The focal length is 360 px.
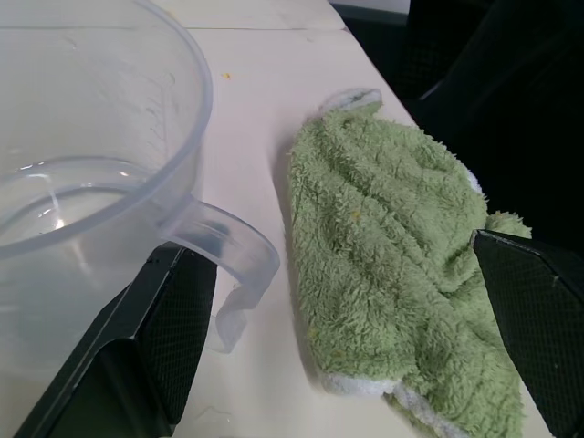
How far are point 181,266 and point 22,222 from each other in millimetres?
114

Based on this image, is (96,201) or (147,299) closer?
(147,299)

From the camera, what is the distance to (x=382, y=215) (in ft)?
0.56

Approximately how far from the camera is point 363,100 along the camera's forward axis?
0.26m

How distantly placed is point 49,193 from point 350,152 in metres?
0.14

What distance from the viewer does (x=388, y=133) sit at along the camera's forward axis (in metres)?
0.20

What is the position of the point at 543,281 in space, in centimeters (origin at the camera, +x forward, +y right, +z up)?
(7.0, 5.0, -1.2)

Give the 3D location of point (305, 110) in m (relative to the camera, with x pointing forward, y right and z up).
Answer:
(0.250, 0.013, 0.075)

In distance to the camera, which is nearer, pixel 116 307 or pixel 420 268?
pixel 116 307

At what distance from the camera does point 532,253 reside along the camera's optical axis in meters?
0.07

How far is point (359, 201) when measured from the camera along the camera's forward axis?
0.17 meters

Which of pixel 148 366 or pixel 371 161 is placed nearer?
pixel 148 366

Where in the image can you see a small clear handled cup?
[90,182]

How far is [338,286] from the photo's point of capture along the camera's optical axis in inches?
6.20

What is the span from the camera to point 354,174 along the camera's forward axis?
18.8 centimetres

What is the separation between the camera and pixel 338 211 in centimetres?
17.3

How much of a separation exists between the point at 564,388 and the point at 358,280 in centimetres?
9.5

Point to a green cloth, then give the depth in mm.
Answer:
(392, 274), 153 mm

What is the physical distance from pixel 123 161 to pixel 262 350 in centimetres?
11.2
